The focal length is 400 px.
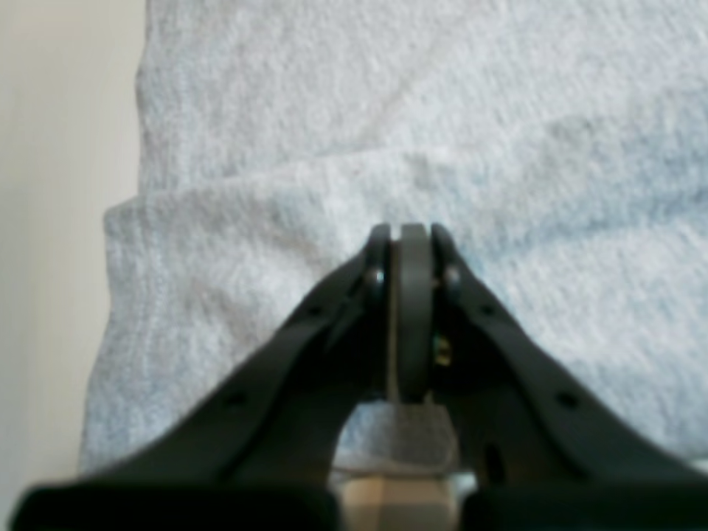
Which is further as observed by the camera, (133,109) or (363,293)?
(133,109)

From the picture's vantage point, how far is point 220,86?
0.157m

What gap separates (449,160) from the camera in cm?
11.2

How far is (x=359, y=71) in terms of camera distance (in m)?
0.134

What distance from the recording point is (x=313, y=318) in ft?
0.267

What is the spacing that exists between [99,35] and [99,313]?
124 millimetres

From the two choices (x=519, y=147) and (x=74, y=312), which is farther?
(x=74, y=312)

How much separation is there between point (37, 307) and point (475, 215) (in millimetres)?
173

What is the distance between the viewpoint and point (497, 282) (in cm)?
10.3

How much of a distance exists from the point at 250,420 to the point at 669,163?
0.357ft

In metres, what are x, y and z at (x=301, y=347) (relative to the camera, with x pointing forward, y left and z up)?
(0.073, 0.009, -0.015)

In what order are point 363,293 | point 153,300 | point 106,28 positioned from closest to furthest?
point 363,293 → point 153,300 → point 106,28

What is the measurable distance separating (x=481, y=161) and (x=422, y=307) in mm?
49

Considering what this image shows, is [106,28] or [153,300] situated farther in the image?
[106,28]

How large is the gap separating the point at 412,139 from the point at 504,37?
0.139ft

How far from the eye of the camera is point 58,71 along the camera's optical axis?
19.9 centimetres

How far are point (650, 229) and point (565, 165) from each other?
0.087 feet

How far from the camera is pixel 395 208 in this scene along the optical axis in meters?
0.117

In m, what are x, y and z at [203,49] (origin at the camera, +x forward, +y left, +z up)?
(0.164, 0.057, 0.084)

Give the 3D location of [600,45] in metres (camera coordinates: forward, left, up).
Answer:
(0.105, -0.070, 0.062)

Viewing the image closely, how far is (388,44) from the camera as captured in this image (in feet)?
0.435

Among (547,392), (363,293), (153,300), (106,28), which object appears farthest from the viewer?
(106,28)

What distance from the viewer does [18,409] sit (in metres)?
0.166
